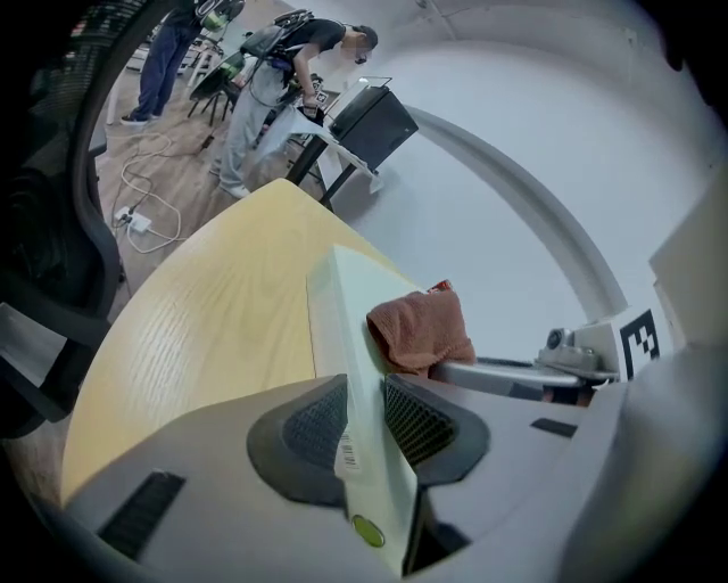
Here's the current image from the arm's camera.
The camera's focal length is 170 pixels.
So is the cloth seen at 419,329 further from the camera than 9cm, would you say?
yes
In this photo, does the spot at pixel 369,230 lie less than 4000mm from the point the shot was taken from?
yes
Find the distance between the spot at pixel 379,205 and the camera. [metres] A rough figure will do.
1.49
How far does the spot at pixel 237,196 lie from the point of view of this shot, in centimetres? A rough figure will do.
106
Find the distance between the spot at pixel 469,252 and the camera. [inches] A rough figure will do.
37
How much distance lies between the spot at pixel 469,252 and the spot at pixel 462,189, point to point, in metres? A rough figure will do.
0.48
